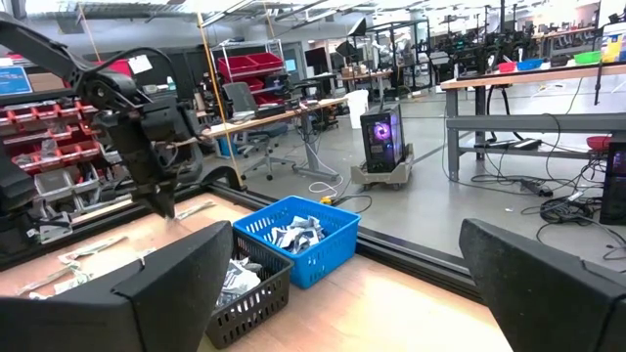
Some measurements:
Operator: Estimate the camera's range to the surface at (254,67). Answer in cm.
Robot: 344.2cm.
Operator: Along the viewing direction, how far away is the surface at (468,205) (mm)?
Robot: 2014mm.
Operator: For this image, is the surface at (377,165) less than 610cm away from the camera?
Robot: Yes.
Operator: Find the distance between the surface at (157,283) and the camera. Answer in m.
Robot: 0.066m.
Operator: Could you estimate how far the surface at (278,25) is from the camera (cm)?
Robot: 407.2cm.
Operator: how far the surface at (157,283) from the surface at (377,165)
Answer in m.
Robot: 2.501m.
